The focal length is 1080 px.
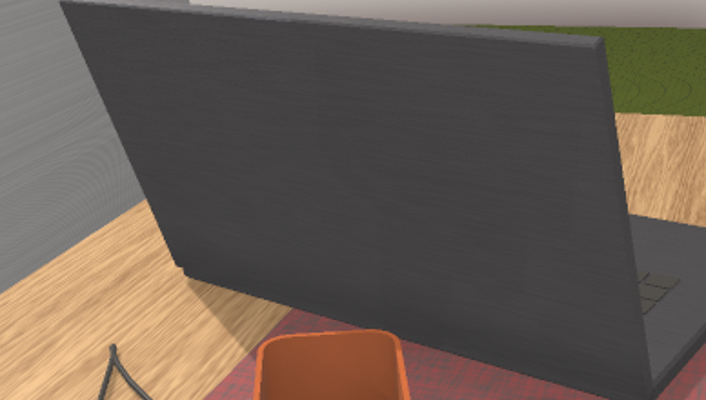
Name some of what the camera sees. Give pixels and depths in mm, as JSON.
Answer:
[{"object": "laptop", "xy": [412, 186], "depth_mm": 544}]

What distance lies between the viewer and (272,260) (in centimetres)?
66.1

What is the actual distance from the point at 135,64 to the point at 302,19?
0.14 metres

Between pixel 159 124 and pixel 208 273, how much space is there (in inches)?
4.81

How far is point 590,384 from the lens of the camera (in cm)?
56.2

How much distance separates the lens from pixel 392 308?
0.62m

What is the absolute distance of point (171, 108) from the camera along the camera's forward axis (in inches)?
24.40

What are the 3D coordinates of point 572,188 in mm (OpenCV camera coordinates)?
(97, -5, 483)

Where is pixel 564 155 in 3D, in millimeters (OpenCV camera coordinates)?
(92, -20, 473)

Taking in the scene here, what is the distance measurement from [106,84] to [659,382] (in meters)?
0.35

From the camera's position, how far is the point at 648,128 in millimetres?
1004

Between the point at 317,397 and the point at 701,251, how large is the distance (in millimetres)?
295

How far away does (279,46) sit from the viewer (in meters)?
0.53

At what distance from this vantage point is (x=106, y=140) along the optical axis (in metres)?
1.06

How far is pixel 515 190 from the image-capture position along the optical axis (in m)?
0.50
